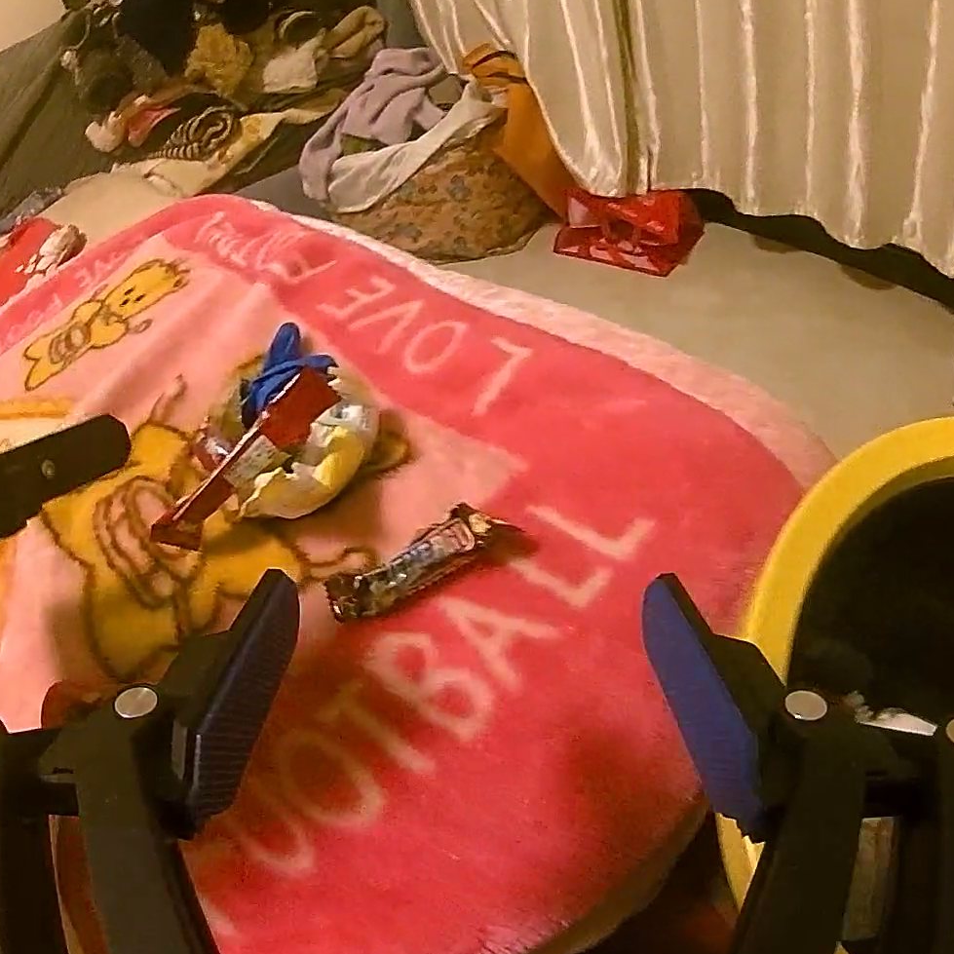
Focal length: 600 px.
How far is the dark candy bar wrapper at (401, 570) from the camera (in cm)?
24.4
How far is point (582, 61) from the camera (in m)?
1.159
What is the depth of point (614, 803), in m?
0.173
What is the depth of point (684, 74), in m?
1.118
